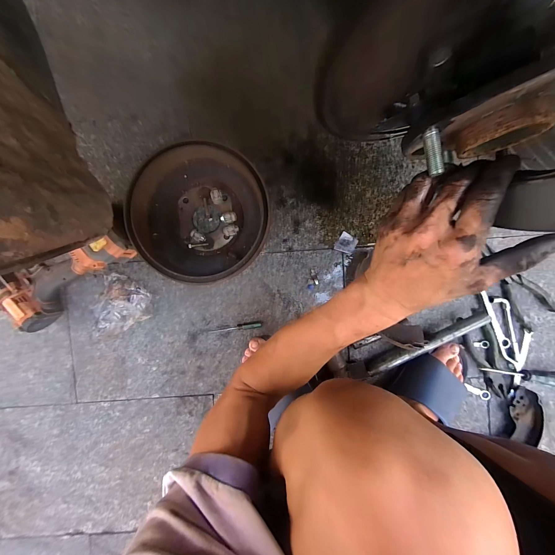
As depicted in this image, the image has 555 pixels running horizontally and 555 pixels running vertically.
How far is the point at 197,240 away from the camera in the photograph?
502mm

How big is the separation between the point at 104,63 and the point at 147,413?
2.430 feet

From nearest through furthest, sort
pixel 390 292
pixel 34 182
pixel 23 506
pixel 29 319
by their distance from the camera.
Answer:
1. pixel 34 182
2. pixel 390 292
3. pixel 29 319
4. pixel 23 506

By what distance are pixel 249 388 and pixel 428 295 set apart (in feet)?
0.760

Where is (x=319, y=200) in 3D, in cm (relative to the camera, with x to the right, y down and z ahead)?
(9.0, -16.5, 52.8)

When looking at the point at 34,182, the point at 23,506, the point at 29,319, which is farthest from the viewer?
the point at 23,506

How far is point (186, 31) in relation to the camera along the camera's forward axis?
504 mm

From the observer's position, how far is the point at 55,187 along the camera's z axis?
0.632 ft

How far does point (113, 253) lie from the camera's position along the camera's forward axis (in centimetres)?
45.8

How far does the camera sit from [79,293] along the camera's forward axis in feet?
1.744

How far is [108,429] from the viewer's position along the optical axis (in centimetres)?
53.9

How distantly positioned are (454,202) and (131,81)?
2.125 ft

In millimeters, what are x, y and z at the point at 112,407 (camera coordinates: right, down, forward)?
(-356, 280, 532)

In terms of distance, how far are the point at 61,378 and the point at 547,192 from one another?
0.791m

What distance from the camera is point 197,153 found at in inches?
19.65

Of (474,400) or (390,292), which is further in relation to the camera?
(474,400)

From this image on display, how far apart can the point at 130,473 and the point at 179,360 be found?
0.280 meters

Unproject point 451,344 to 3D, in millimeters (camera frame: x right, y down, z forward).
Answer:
(357, 137, 506)

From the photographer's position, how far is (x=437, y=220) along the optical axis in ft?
0.630

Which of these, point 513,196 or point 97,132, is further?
point 97,132

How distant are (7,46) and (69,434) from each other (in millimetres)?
663

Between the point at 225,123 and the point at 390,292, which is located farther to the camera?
the point at 225,123

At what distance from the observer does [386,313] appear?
24.4cm
